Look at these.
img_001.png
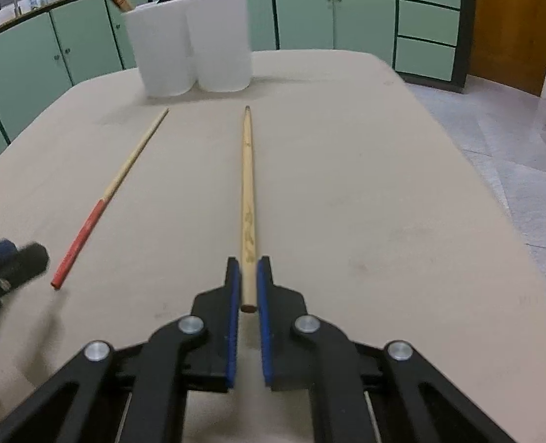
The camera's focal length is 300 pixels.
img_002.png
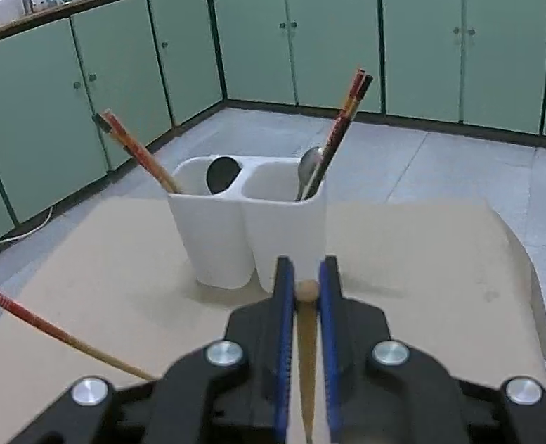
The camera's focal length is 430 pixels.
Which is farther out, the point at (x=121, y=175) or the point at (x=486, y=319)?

The point at (x=121, y=175)

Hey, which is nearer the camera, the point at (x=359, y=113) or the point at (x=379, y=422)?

The point at (x=379, y=422)

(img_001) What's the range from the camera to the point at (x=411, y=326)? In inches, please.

5.4 in

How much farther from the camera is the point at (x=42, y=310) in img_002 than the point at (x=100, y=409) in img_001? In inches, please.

16.2 in

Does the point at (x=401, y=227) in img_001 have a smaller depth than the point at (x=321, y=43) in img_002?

Yes

